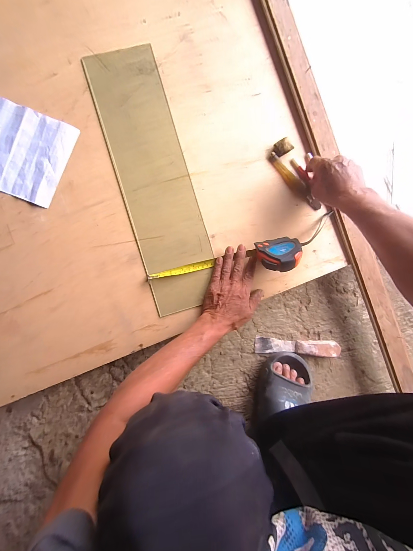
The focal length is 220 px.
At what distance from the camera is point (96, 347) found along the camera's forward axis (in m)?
0.466

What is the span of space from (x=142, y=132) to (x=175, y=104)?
95 mm

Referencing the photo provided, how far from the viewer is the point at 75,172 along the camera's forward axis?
46.4cm

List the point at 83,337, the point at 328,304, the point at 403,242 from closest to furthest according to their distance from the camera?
the point at 403,242 → the point at 83,337 → the point at 328,304

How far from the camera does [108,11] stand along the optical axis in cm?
47.0

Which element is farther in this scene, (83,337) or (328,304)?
(328,304)

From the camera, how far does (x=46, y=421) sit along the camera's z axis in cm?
49.4

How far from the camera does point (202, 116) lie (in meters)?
0.491

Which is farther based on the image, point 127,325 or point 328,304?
point 328,304

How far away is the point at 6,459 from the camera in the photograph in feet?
1.607

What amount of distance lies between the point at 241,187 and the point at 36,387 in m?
0.599

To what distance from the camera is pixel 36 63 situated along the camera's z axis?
0.458m

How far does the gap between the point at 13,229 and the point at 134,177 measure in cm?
26.5

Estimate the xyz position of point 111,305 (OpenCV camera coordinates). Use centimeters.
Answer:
(-19.9, 6.4, 47.0)

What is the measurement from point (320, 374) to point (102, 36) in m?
0.903

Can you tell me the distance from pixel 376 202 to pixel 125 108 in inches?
20.27

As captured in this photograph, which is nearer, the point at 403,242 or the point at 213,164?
the point at 403,242

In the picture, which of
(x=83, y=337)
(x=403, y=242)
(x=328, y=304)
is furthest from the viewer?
(x=328, y=304)

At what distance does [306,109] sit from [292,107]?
3.4 centimetres

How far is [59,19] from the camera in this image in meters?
0.465

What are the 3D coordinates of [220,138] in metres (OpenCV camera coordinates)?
(0.031, -0.303, 0.495)

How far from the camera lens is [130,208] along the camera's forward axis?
0.472 meters

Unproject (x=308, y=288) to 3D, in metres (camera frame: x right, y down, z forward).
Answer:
(0.254, 0.032, 0.554)
